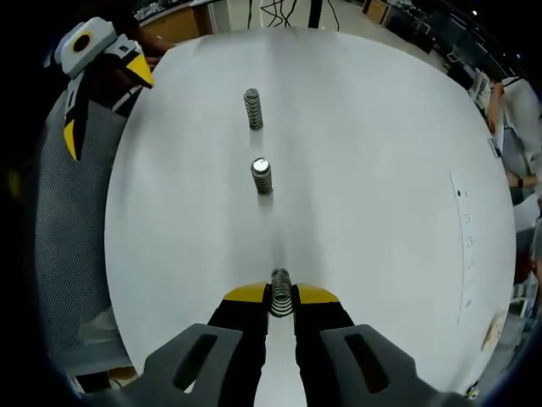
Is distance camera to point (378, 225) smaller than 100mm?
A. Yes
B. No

B.

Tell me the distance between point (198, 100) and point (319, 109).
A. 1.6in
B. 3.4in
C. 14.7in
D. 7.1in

D.

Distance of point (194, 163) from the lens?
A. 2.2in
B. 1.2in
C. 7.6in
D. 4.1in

C.

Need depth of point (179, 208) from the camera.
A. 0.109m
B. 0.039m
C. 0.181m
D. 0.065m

C.

